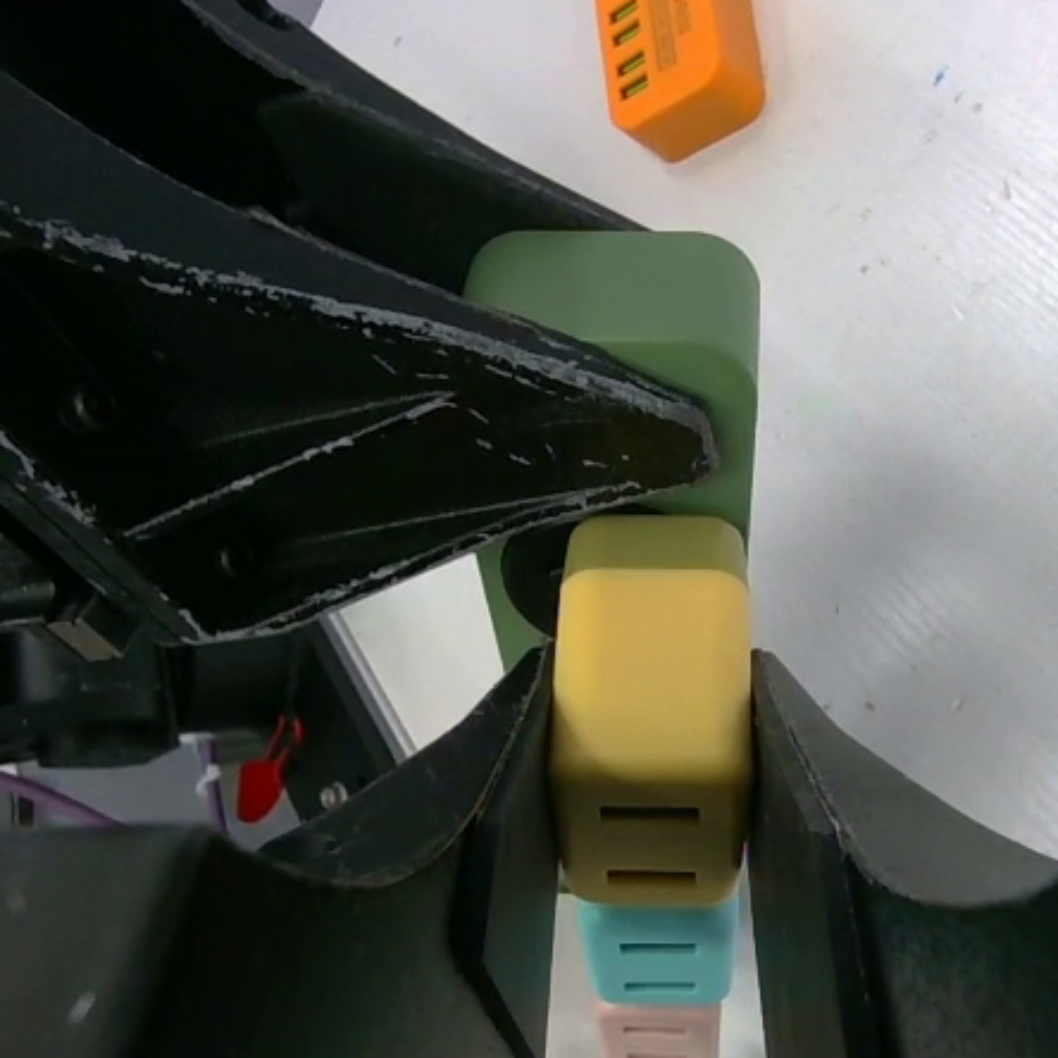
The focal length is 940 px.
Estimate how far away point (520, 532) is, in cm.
14.8
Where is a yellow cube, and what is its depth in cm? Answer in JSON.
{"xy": [654, 630], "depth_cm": 12.6}
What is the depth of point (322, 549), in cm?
13.7
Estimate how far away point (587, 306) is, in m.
0.13
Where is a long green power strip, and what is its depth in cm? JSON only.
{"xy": [663, 301], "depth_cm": 12.8}
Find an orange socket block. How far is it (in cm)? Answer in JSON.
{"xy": [675, 32], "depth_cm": 32.5}
